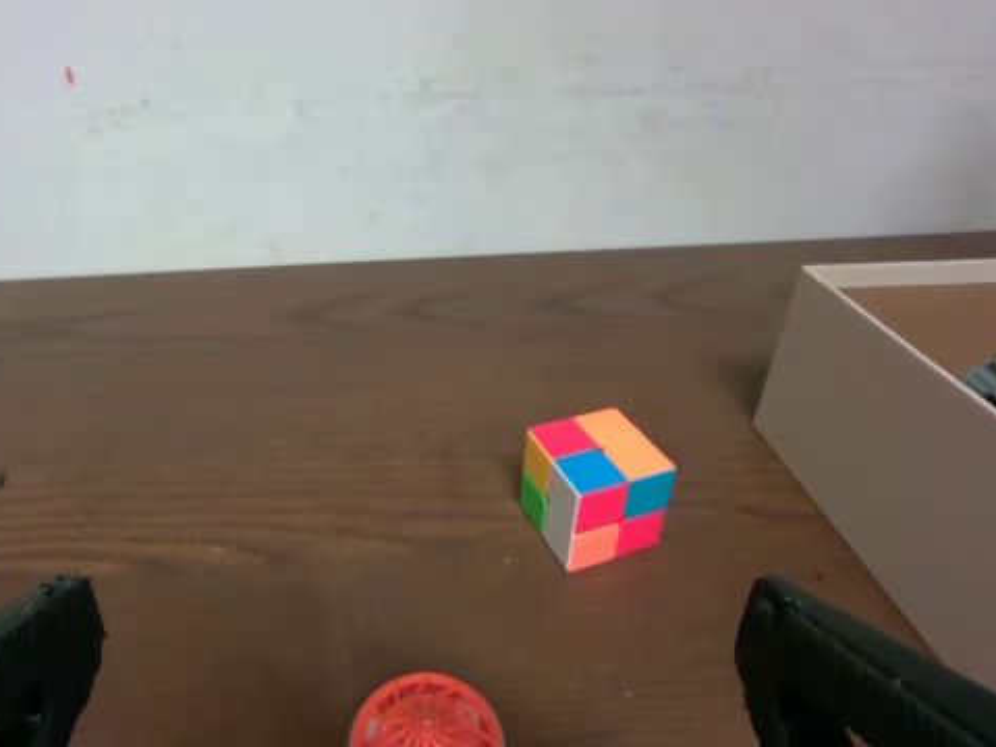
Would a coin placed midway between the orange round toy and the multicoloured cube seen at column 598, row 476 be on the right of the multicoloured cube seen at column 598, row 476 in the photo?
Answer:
no
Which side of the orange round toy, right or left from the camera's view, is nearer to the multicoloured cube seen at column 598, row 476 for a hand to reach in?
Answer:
right
